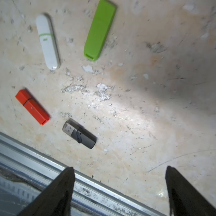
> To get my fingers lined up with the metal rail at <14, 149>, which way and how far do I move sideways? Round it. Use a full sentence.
Measured left/right from the fingertips, the metal rail at <14, 149> sits 19 cm left.
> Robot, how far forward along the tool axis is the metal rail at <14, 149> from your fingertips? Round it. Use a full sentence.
Along the gripper's pointing direction, the metal rail at <14, 149> lies ahead of the fingertips by 11 cm.
